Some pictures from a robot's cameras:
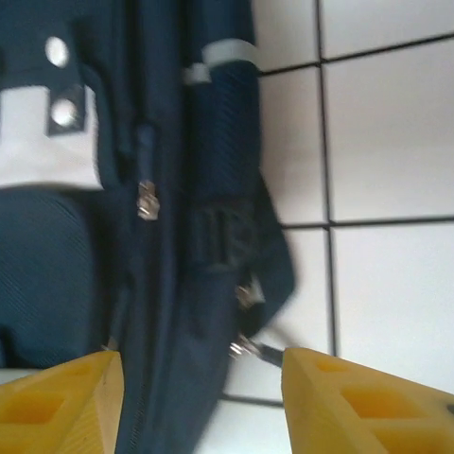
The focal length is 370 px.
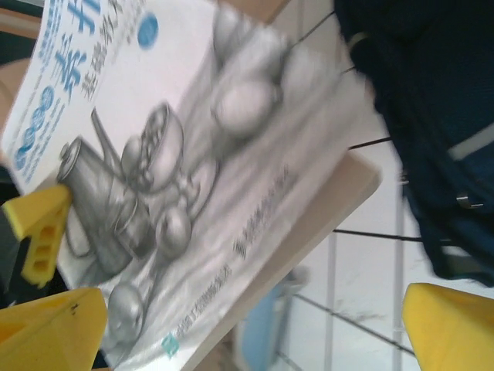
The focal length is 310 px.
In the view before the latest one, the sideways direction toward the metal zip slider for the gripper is left.
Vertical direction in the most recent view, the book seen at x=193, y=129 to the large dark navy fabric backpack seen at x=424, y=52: up.
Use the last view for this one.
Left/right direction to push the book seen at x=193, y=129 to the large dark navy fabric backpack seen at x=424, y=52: right.
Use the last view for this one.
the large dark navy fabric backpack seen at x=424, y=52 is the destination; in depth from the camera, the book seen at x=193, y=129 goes farther
